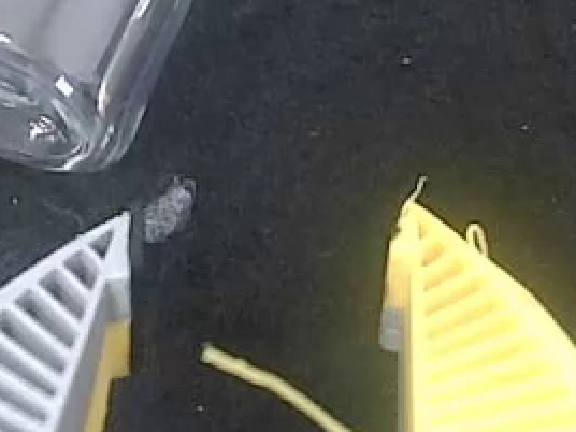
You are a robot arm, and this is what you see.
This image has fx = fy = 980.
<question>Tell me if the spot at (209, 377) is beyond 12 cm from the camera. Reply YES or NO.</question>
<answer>YES.</answer>
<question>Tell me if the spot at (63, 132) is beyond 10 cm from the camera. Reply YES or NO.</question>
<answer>YES.</answer>
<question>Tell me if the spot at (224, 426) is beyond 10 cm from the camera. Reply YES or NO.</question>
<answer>YES.</answer>
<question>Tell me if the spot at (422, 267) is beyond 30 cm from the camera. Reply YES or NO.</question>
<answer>NO.</answer>
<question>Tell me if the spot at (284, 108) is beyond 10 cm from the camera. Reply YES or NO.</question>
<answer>YES.</answer>
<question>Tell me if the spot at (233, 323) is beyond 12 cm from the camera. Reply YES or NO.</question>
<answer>YES.</answer>
